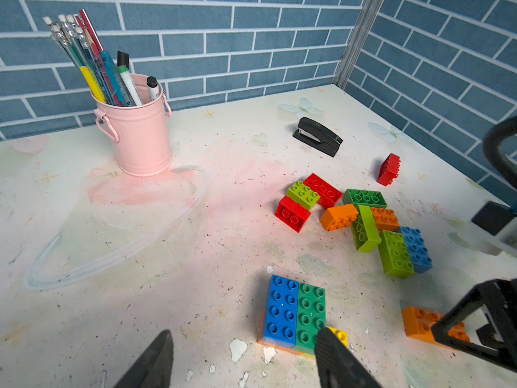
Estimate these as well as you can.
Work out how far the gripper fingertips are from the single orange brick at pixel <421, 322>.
That's about 0.286 meters.
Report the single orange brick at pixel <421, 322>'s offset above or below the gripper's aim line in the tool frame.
The gripper should go 0.149 meters down.
